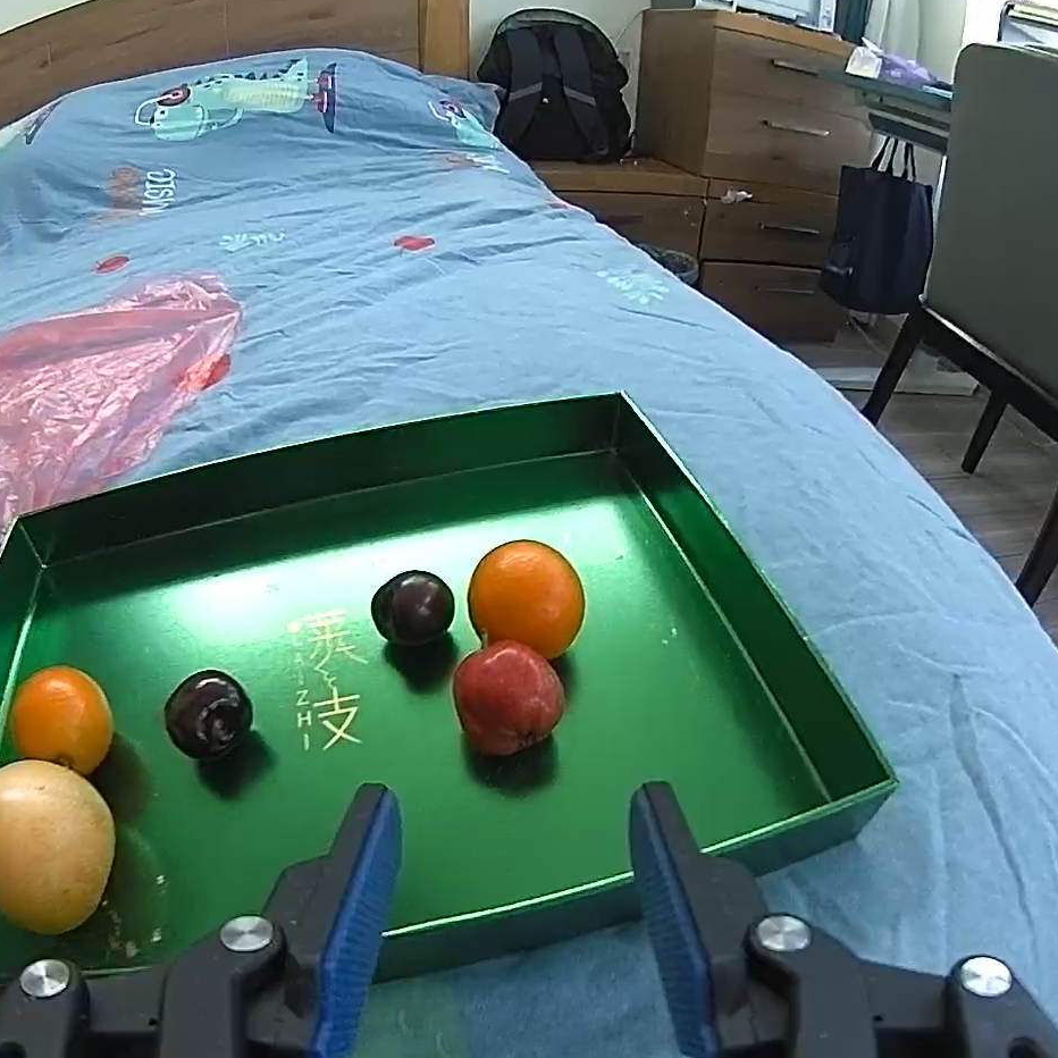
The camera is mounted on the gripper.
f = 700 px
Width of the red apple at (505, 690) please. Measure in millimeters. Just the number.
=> 32
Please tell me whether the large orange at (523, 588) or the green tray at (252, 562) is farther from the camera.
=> green tray
